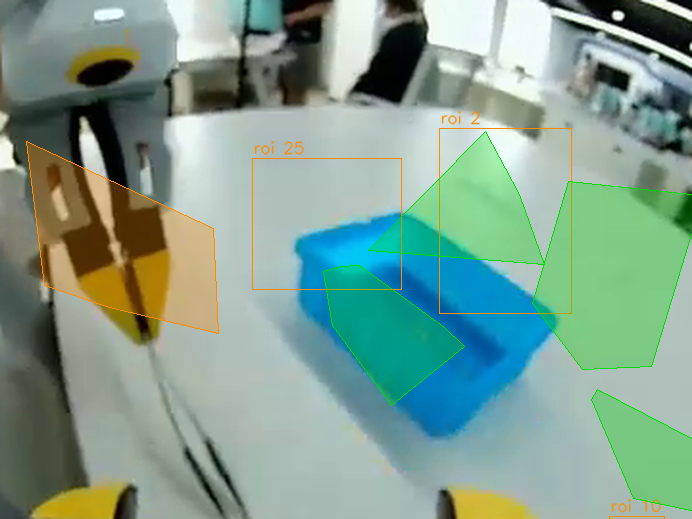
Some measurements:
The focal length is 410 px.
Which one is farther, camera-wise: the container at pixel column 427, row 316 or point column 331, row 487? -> container at pixel column 427, row 316
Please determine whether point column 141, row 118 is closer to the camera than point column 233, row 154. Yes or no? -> Yes
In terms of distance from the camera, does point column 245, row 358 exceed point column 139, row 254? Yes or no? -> Yes
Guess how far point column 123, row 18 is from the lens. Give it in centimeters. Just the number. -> 10.9
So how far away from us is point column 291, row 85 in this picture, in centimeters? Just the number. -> 245.4
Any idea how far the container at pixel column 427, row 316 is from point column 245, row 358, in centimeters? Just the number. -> 15.1
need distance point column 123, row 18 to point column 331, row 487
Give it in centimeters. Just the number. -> 23.4
